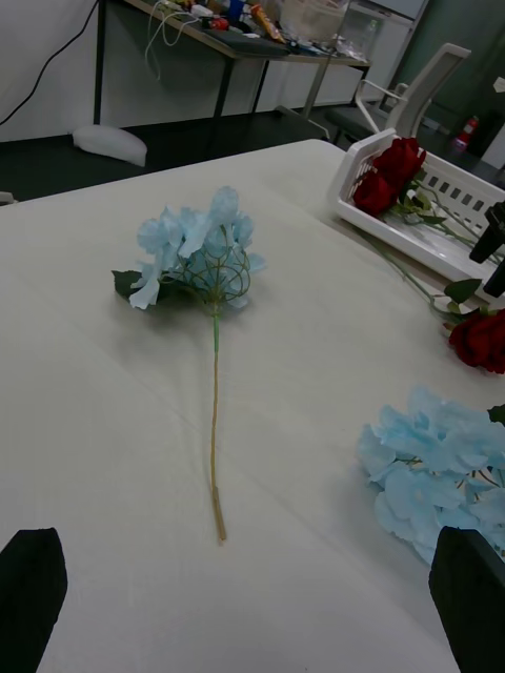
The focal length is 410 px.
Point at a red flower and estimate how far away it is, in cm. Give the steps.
Position in the image: (402, 162)
Edge pixels: (389, 148), (415, 174)
Size in pixels = √((415 - 389)² + (174 - 148)²) = 37 px
Physical size ≈ 6.5 cm
Distance = focal length · physical size / size in pixels = 410 · 6.5 / 37 = 72.0 cm
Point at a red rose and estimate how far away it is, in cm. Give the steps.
Position in the image: (479, 340)
Edge pixels: (477, 313), (477, 366)
Size in pixels = 366 - 313 = 53 px
Physical size ≈ 6.8 cm
Distance = focal length · physical size / size in pixels = 410 · 6.8 / 53 = 52.6 cm
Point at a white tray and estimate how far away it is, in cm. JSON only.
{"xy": [463, 195], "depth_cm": 81.5}
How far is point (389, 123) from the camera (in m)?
2.319
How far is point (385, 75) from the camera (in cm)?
451.0
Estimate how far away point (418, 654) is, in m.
0.275
